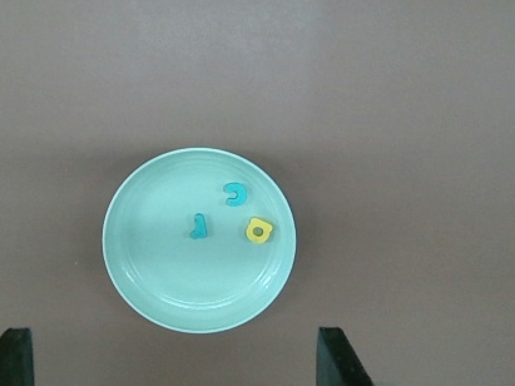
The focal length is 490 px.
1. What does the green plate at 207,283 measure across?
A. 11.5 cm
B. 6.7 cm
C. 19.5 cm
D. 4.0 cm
C. 19.5 cm
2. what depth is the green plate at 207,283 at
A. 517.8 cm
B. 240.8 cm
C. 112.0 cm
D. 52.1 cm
D. 52.1 cm
